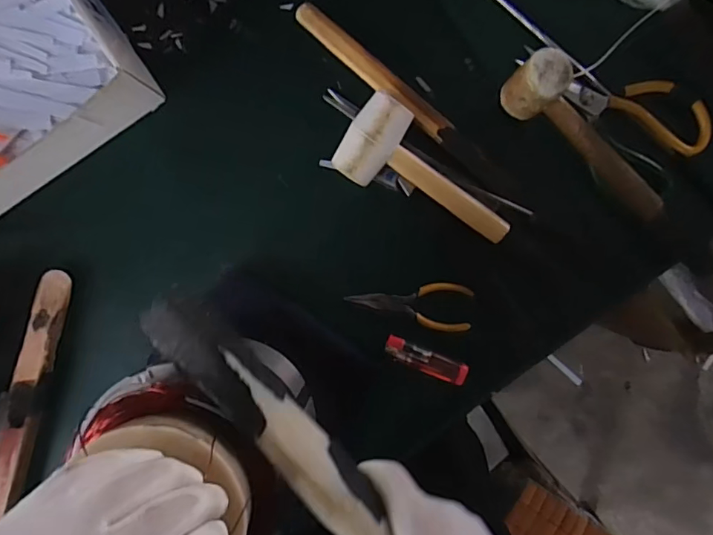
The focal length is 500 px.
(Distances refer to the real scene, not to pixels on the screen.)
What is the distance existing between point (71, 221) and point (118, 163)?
0.076 m

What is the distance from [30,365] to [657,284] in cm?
85.9

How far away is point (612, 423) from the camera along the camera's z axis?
1.265 m

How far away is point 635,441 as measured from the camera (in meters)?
1.270

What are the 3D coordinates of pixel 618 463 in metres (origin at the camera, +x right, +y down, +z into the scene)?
(0.687, 0.513, 1.276)

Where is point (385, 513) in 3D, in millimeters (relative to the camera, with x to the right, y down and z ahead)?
(19, 153, 311)

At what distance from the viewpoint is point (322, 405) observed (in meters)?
0.478

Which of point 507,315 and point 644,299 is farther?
point 644,299

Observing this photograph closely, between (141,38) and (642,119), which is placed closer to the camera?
(642,119)

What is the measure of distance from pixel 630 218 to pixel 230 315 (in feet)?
1.236

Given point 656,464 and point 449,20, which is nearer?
point 449,20

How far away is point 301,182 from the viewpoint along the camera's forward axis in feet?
1.648

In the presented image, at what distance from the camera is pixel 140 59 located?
1.656 ft

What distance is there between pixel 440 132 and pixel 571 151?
123 millimetres

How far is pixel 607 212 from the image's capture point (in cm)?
44.6

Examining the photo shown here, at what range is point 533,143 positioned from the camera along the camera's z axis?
467mm

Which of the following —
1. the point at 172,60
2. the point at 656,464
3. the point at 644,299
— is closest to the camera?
the point at 172,60

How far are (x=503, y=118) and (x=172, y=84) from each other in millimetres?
324

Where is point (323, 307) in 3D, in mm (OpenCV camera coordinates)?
(-32, 40, 495)

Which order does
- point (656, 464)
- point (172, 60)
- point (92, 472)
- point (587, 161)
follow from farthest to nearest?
point (656, 464) → point (172, 60) → point (587, 161) → point (92, 472)

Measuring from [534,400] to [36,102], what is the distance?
119.4 cm

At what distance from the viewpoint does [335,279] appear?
1.633ft

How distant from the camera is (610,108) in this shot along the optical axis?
46.2 centimetres
